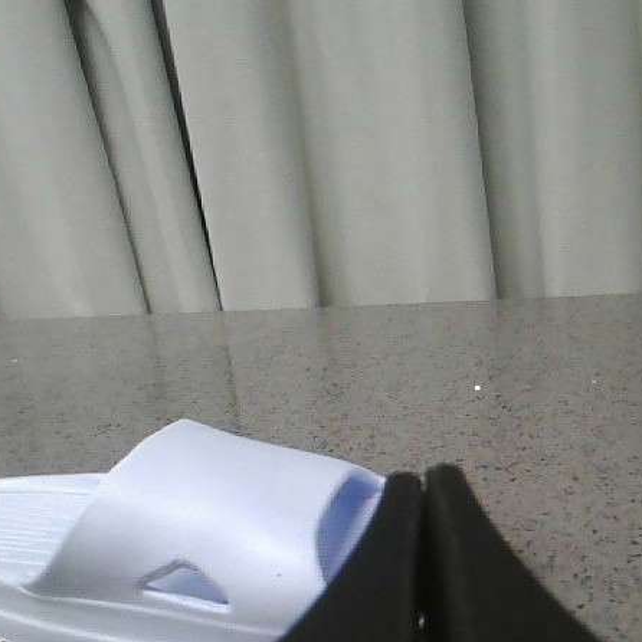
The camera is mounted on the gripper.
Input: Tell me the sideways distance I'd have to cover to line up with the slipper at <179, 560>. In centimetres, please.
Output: Left: 8.0 cm
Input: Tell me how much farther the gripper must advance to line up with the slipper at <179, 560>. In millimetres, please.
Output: 94 mm
